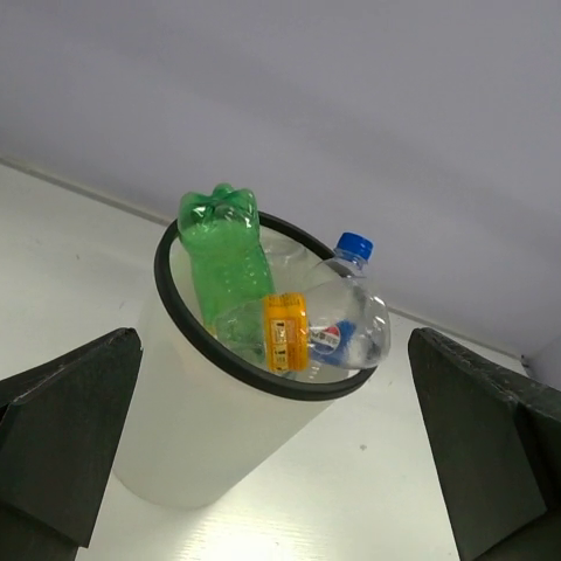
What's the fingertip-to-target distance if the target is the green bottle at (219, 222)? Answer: I estimate 182 mm.
